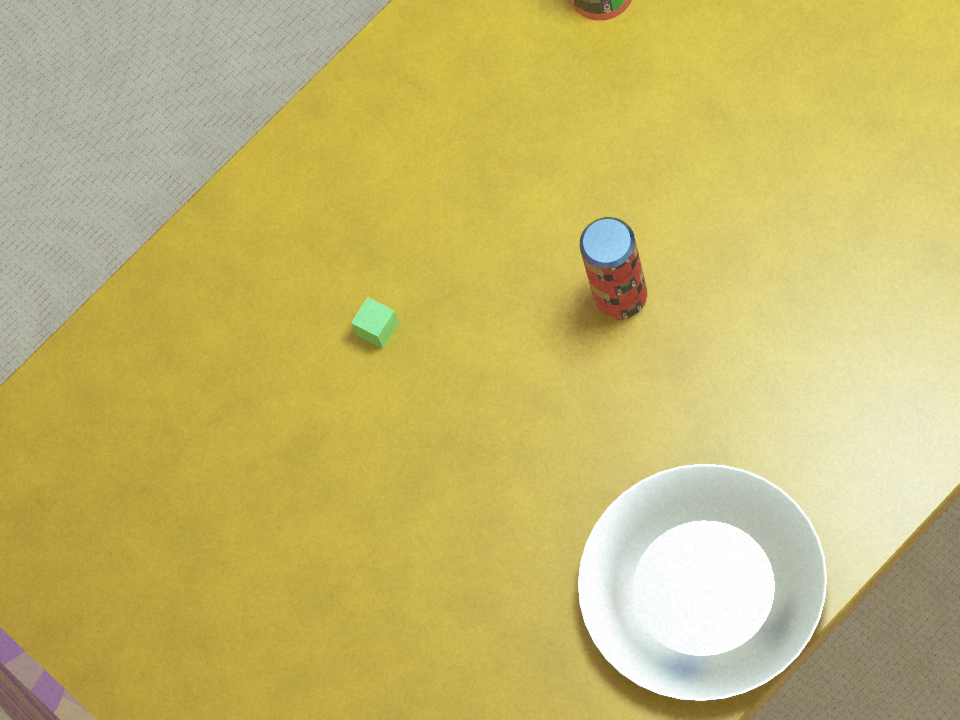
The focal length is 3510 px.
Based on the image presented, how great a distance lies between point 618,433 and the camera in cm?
338.8

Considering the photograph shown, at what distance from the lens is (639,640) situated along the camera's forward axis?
10.819ft

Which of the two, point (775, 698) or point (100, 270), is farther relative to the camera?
point (100, 270)

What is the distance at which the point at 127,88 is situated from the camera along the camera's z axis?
463.3 cm

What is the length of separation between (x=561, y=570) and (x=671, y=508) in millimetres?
120

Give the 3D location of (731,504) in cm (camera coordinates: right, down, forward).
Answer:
(23.9, 13.7, 333.4)

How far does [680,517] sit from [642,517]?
3.6 cm

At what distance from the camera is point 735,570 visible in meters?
3.315

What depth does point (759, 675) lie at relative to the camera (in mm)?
3256

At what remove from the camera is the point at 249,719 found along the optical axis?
10.925 ft

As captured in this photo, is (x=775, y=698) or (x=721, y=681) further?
(x=775, y=698)

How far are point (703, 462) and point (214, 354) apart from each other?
50.2 centimetres

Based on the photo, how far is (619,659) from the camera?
3.279m

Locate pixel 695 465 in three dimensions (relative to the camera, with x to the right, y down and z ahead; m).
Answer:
(0.205, 0.100, 3.338)

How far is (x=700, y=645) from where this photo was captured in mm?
3292

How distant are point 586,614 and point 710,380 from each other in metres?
0.270

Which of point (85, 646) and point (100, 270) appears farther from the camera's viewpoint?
point (100, 270)

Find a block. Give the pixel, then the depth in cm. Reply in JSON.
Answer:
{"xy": [375, 322], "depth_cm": 343.3}
